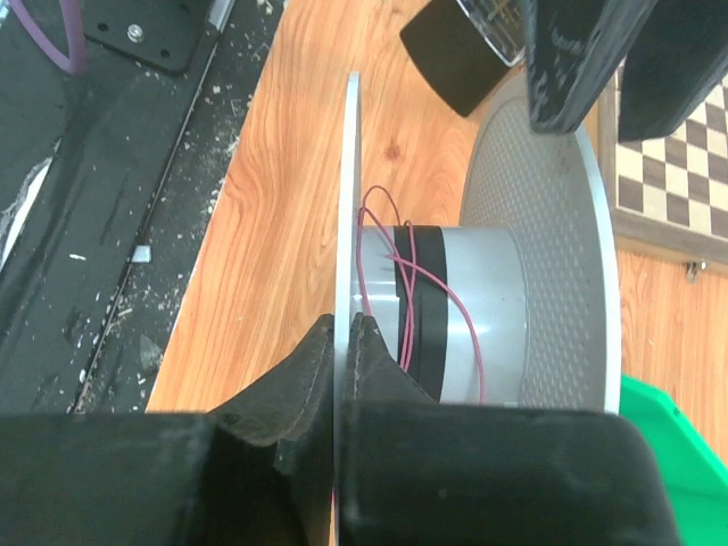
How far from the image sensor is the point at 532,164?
0.547 ft

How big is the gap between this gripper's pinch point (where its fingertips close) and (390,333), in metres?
0.03

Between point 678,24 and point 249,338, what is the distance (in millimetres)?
279

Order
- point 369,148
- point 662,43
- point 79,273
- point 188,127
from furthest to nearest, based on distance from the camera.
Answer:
point 369,148 → point 188,127 → point 79,273 → point 662,43

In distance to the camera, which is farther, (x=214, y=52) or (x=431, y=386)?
(x=214, y=52)

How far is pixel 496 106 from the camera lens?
0.644 feet

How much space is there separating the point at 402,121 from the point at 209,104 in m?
0.15

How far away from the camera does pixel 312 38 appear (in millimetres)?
383

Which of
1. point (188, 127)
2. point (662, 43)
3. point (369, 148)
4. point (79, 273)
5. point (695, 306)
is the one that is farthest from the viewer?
point (695, 306)

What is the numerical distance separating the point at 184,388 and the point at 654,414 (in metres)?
0.33

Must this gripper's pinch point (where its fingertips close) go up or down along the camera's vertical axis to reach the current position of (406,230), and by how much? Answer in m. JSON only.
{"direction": "up", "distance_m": 0.034}

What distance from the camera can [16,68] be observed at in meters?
0.29

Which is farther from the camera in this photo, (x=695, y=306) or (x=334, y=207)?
(x=695, y=306)

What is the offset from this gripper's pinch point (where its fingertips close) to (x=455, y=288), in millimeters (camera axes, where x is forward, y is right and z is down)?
(27, 40, -12)

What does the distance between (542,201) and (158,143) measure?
263 millimetres

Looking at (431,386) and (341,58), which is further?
(341,58)

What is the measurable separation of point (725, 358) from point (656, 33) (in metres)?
0.50

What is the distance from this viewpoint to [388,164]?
388 mm

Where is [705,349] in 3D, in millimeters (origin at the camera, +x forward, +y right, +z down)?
(485, 340, 76)

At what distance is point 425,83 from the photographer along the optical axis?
41.6 centimetres

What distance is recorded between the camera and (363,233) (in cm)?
18.5

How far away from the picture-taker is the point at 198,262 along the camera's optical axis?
32.1 cm

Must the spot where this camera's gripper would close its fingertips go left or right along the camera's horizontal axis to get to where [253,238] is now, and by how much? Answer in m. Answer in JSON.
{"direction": "left", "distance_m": 0.069}

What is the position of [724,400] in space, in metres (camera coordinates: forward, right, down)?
(0.482, 0.356, 0.126)

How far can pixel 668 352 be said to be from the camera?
466mm

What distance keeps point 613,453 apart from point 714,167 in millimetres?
595

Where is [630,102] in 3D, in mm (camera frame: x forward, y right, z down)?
(127, 70, -44)
